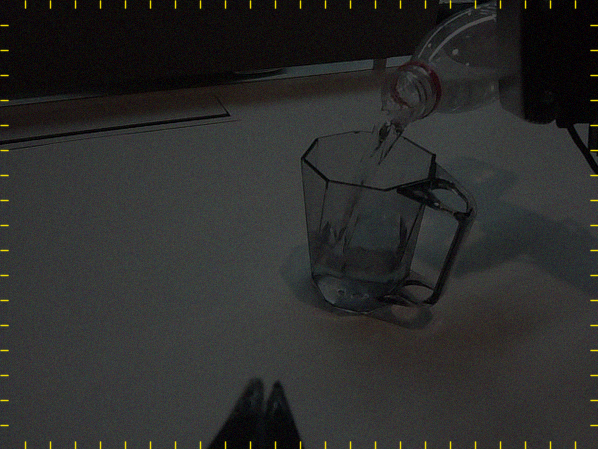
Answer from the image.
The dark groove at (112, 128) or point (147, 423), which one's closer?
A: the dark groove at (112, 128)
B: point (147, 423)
B: point (147, 423)

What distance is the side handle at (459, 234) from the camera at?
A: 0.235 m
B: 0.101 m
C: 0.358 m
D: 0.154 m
A: 0.235 m

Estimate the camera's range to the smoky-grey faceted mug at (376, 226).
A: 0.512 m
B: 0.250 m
B: 0.250 m

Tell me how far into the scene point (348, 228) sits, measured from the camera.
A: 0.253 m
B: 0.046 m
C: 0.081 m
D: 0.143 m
A: 0.253 m

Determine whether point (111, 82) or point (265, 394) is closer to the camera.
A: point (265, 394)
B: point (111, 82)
A: point (265, 394)

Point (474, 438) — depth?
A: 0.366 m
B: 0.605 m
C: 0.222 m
C: 0.222 m

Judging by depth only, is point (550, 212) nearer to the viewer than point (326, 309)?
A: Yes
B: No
B: No

